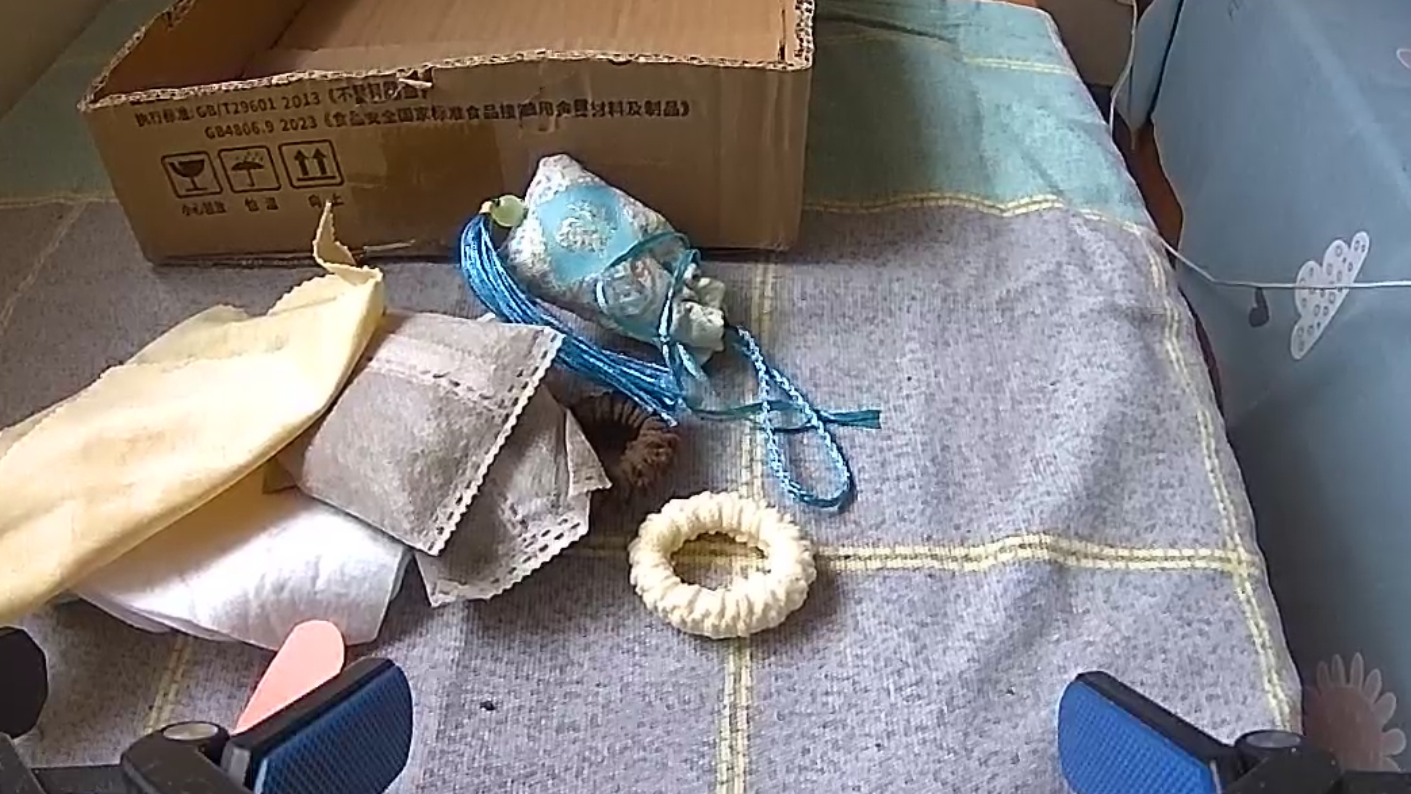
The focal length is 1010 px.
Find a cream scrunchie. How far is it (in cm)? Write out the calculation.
Location: (754, 602)
Opposite edges: (631, 565), (815, 565)
Apparent size = 815 - 631 = 184 px
Actual size: about 4.7 cm
Depth = focal length * actual size / apparent size = 1010 * 4.7 / 184 = 25.8 cm
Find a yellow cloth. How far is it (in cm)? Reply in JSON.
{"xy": [84, 480], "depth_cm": 22.6}
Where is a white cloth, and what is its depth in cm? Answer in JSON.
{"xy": [249, 566], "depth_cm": 23.7}
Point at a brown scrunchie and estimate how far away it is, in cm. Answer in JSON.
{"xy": [633, 444], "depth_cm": 27.3}
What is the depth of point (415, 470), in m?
0.240
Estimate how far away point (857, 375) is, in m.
0.314
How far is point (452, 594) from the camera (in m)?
0.240
